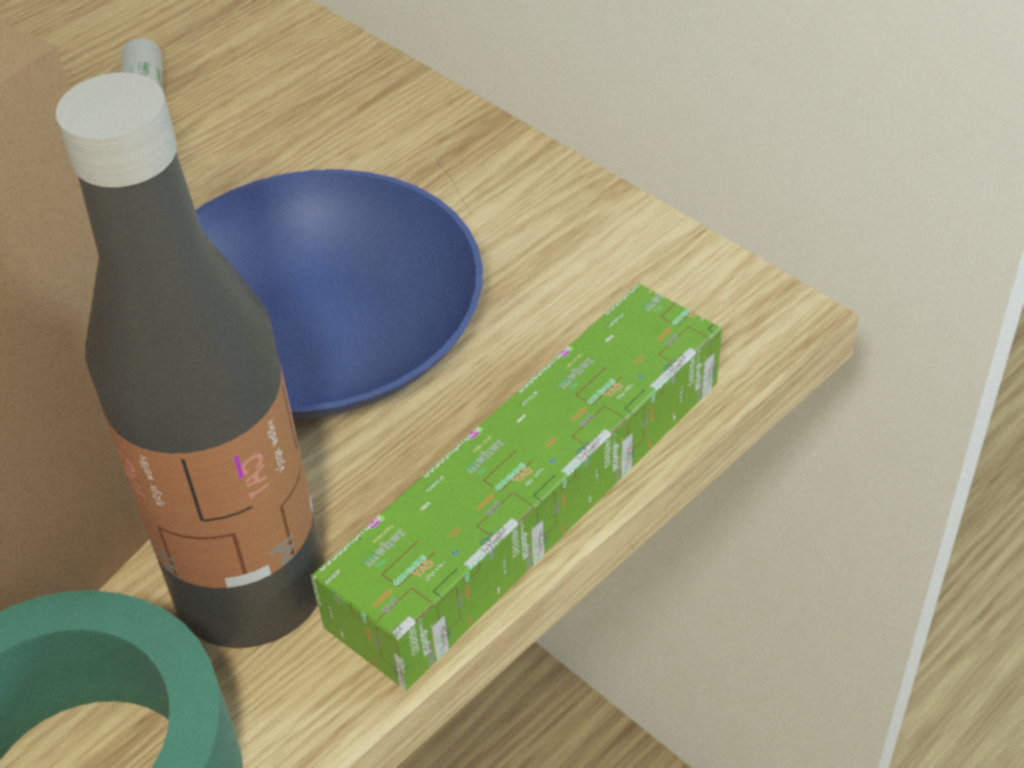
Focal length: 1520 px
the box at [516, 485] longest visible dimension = 7.8 inches
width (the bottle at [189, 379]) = 2.3 inches
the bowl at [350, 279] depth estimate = 27.7 inches
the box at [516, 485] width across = 2.1 inches
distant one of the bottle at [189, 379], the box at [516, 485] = the box
